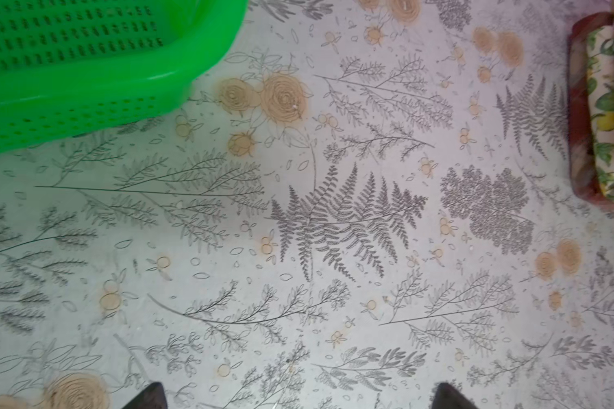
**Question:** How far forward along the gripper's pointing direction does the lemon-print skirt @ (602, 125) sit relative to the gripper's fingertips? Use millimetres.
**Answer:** 257

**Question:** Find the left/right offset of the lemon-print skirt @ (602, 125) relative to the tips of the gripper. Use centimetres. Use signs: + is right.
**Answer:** +33.5

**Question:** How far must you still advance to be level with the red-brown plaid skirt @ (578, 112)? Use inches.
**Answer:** 11.4

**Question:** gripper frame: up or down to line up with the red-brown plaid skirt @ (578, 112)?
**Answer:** up

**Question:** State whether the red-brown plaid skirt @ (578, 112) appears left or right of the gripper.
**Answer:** right

